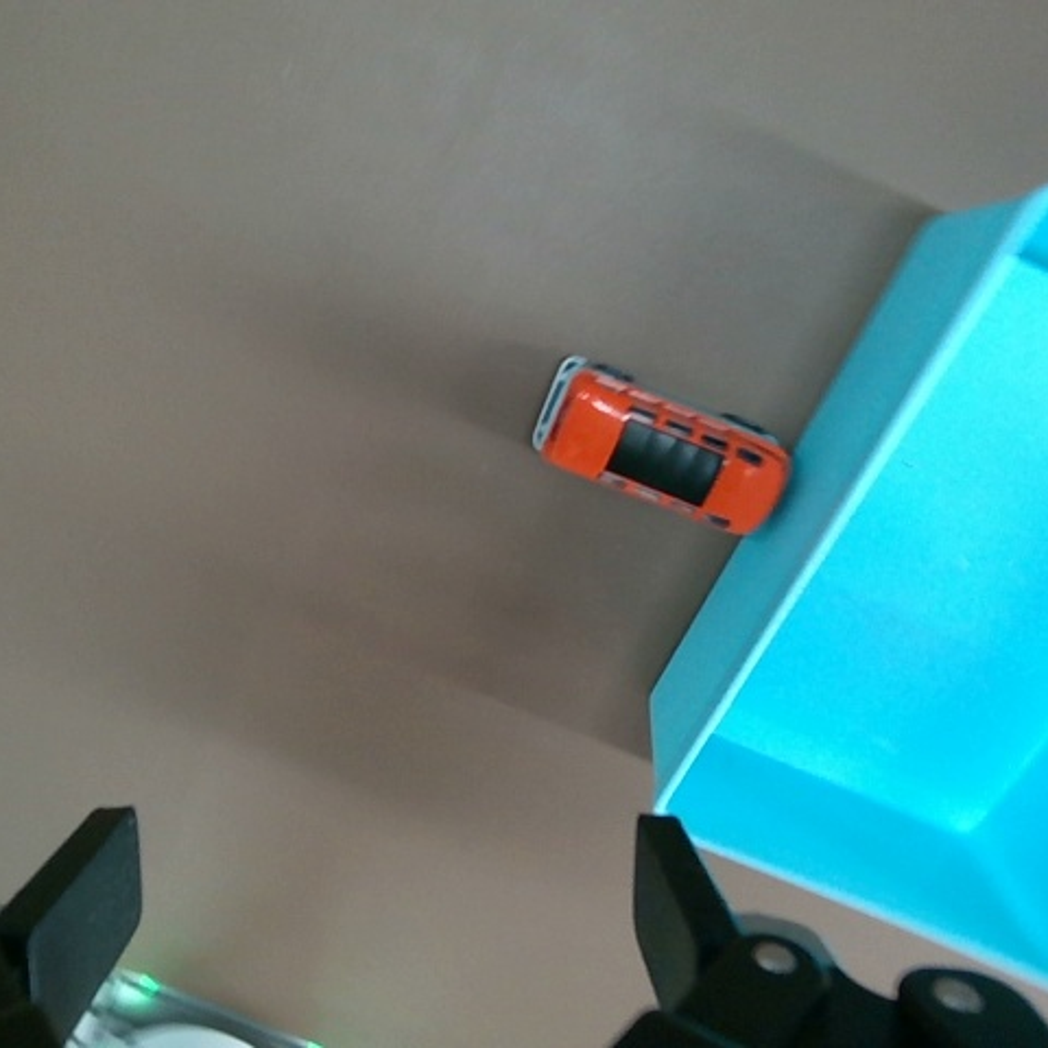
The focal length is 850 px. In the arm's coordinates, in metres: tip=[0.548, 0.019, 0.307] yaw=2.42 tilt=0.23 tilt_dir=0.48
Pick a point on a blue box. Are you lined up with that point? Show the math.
Blue box: at (898, 704)
Going straight down, the gripper lands at: (471, 457)
Offset right in the picture: about 0.247 m
Offset up in the picture: about -0.146 m
Picture right, in the arm's axes = (cos(yaw), sin(yaw)) = (cos(2.42), sin(2.42)) = (-0.751, 0.661)
Picture up, in the arm's axes = (-sin(yaw), cos(yaw)) = (-0.661, -0.751)
Move = offset right * picture right + offset up * picture up = 0.247 * (-0.751, 0.661) + (-0.146) * (-0.661, -0.751) = (-0.089, 0.273) m
New position = tip + move = (0.548, 0.019) + (-0.089, 0.273) = (0.459, 0.292) m
Distance to move = sqrt((-0.089)^2 + 0.273^2) = 0.287 m
Lined up (within 0.02 m)? 0.287 >= 0.02, so no
